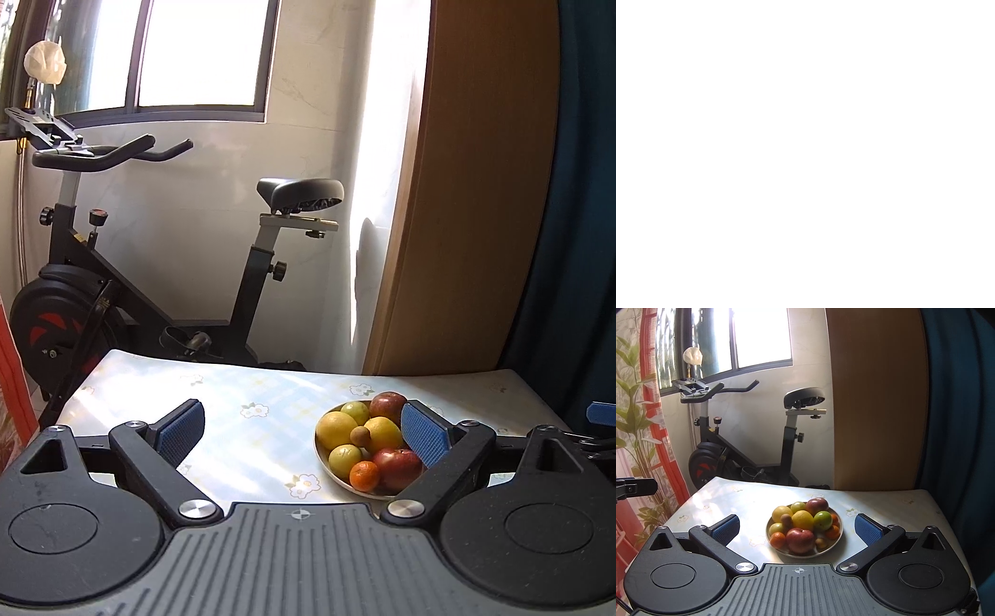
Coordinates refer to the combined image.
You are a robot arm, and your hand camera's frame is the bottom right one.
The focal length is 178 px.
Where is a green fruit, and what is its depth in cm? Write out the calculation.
Position in the image: (823, 520)
Edges: (823, 511), (823, 532)
Apparent size = 532 - 511 = 21 px
Actual size ≈ 5.2 cm
Distance from the camera = focal length * actual size / apparent size = 178 * 5.2 / 21 = 44.1 cm
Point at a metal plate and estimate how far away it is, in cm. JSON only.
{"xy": [829, 545], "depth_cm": 39.5}
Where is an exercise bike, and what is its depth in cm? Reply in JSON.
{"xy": [735, 452], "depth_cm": 105.4}
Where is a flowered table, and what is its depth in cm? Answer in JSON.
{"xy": [749, 504], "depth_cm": 57.9}
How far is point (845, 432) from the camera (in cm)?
53.8
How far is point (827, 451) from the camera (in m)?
1.237
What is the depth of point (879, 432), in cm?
51.0
